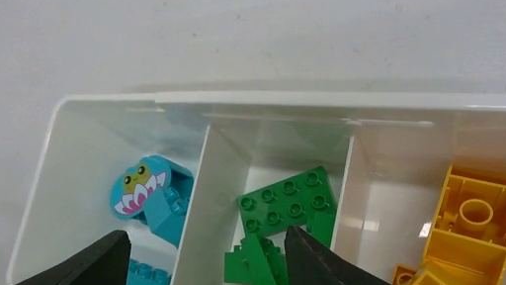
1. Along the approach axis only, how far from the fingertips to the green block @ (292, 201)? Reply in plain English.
The gripper's remaining advance to be level with the green block @ (292, 201) is 75 mm.
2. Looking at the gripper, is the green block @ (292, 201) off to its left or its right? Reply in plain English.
To line up with the green block @ (292, 201), the gripper must shift right.
